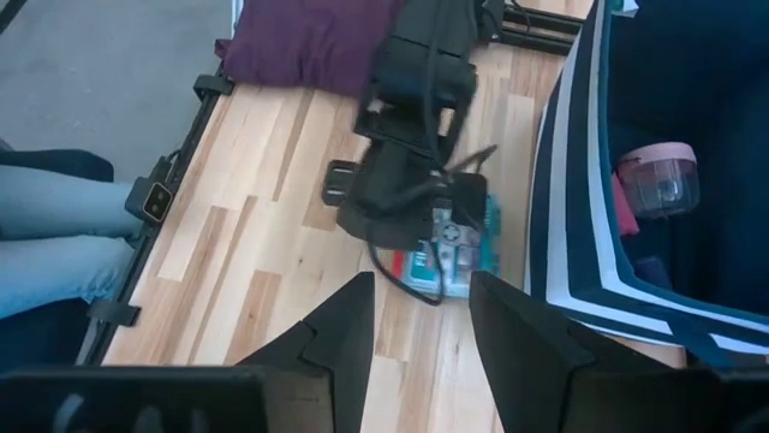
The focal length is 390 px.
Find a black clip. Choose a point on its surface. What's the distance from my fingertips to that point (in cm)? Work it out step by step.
Where the fingertips would meet: pixel (423, 284), depth: about 10.9 cm
Black clip: pixel (212, 84), depth: about 61.5 cm
Ahead = object depth - fingertip depth = 61.5 - 10.9 = 50.6 cm
Right of the fingertips: about -28.7 cm
Down from the fingertips: about -23.0 cm
Total distance = sqrt(ahead^2 + right^2 + down^2) = sqrt(50.6^2 + (-28.7)^2 + (-23.0)^2) = 62.6 cm
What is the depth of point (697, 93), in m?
0.536
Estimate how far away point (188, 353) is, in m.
0.469
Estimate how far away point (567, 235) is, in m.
0.396
